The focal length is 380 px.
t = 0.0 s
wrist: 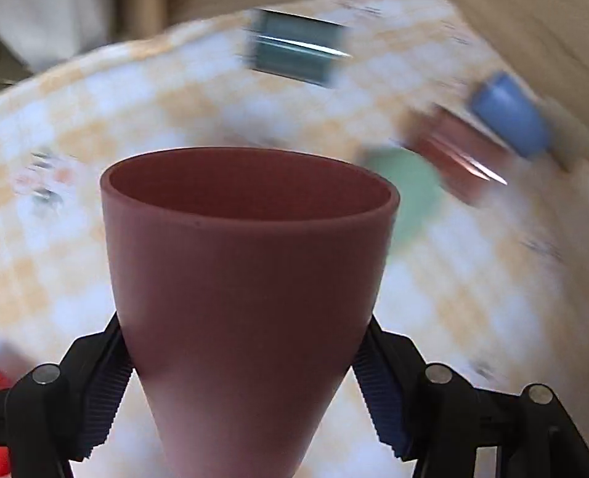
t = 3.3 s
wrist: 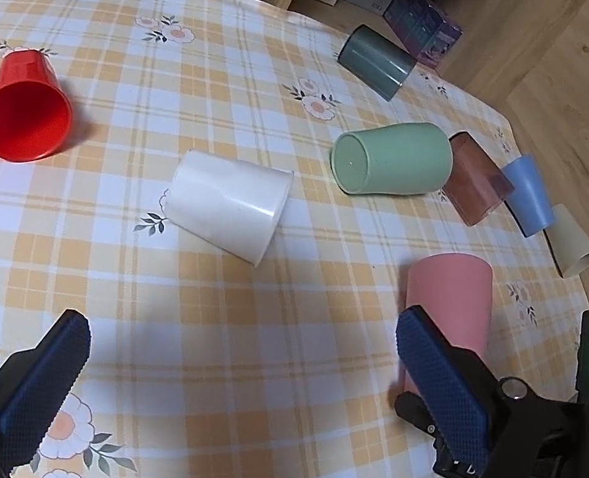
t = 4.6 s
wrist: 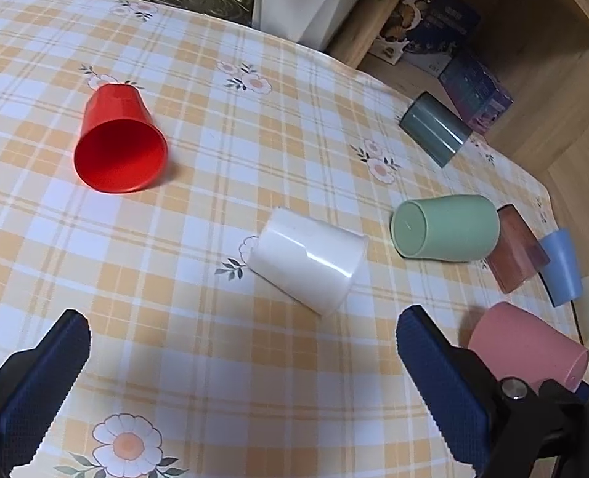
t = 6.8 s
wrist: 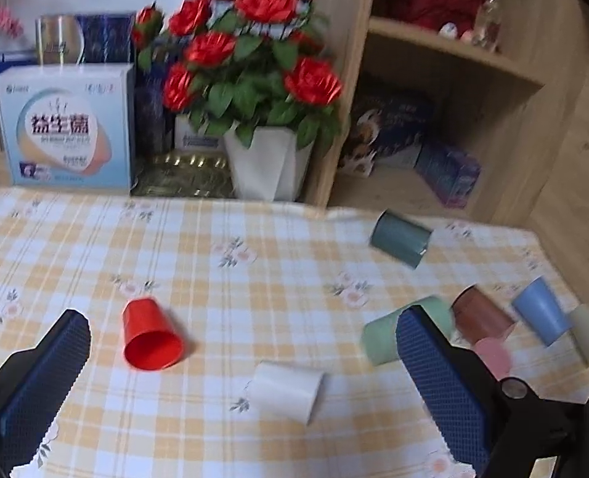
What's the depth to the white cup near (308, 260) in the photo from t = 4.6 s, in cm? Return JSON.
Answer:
{"value_cm": 23.8}
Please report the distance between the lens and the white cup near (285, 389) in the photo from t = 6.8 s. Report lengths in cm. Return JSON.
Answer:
{"value_cm": 34.9}
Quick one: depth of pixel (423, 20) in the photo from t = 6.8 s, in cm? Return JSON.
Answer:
{"value_cm": 67.4}
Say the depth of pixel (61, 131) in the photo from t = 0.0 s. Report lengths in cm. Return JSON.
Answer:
{"value_cm": 29.4}
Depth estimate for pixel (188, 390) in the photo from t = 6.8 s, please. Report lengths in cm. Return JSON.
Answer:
{"value_cm": 37.8}
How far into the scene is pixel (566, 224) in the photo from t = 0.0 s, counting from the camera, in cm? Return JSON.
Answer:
{"value_cm": 41.2}
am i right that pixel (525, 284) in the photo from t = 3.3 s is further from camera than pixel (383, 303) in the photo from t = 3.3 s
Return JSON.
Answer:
{"value": true}
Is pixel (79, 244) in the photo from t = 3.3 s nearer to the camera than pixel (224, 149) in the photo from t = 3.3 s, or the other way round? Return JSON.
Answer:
{"value": "pixel (79, 244) in the photo from t = 3.3 s"}
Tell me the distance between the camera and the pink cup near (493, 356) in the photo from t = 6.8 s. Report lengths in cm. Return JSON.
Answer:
{"value_cm": 35.4}
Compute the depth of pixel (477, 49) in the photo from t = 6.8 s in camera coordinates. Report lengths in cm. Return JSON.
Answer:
{"value_cm": 53.6}
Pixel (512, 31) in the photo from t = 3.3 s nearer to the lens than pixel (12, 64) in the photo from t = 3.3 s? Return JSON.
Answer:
{"value": false}
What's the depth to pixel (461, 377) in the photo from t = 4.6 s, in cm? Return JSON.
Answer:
{"value_cm": 8.1}
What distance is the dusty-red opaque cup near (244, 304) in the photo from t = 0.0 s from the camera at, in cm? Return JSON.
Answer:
{"value_cm": 6.8}
